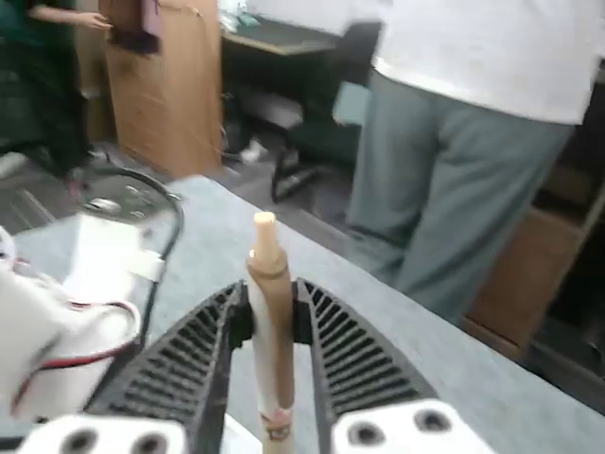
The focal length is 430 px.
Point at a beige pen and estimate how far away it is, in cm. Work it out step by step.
Location: (269, 288)
Opposite edges: (253, 334), (291, 331)
Apparent span = sqrt((291 - 253)^2 + (334 - 331)^2) = 38 px
True span: about 1.1 cm
Distance from the camera = focal length * true span / apparent span = 430 * 1.1 / 38 = 12.4 cm
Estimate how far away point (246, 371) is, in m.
0.446
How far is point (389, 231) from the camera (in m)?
0.810
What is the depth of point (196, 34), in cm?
168.1
